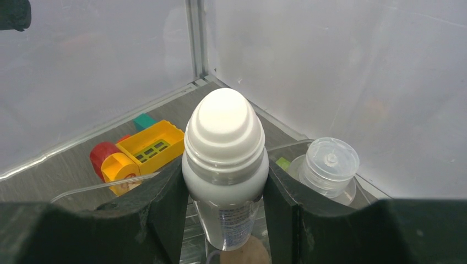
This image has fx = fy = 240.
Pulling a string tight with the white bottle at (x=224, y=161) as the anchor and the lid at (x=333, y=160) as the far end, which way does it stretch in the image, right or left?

right

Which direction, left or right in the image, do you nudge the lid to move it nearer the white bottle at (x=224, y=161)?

left

